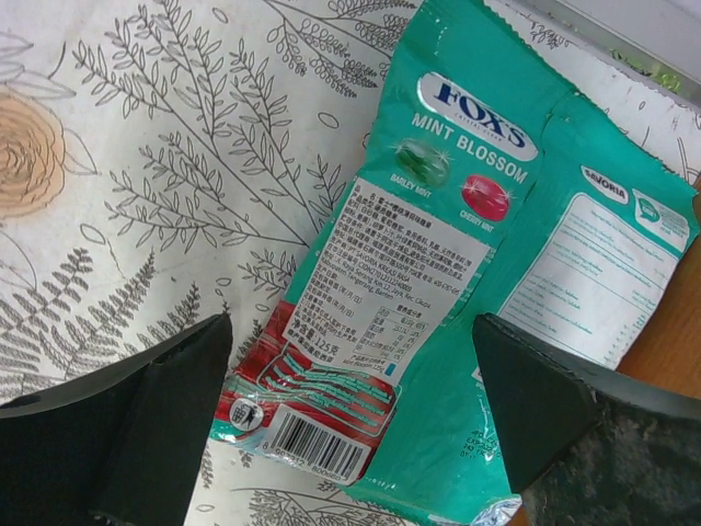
Q: Of the teal mint packet at pixel <416, 219> and the surface at <265, 294>, which lies nearer to the camera?
A: The teal mint packet at pixel <416, 219>.
